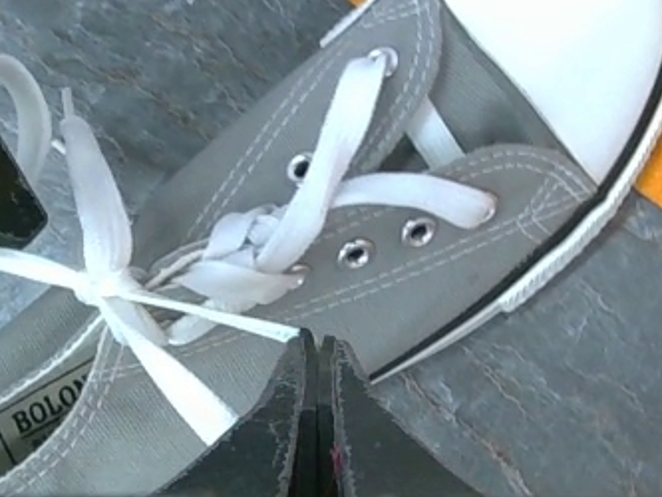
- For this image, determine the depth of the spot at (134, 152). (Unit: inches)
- 9.7 inches or so.
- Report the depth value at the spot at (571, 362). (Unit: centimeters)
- 22.8 centimeters or so.
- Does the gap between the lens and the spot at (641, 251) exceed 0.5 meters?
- no
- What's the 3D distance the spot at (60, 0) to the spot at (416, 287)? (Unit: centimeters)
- Around 15.2 centimeters, point to point.
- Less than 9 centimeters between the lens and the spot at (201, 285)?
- no
